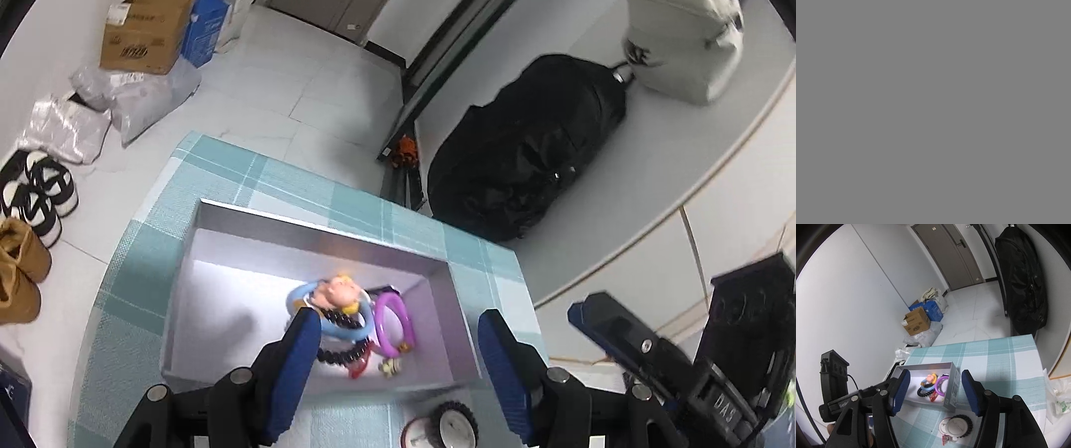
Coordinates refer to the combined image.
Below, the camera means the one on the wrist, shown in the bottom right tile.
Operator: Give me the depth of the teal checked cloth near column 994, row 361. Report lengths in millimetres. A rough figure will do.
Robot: From where the picture was taken, the teal checked cloth near column 994, row 361 is about 228 millimetres away.
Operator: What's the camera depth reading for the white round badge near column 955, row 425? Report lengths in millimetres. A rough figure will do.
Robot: Relative to the camera, the white round badge near column 955, row 425 sits at a depth of 153 millimetres.
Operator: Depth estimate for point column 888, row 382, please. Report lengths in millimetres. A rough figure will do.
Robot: Point column 888, row 382 sits 143 millimetres from the camera.
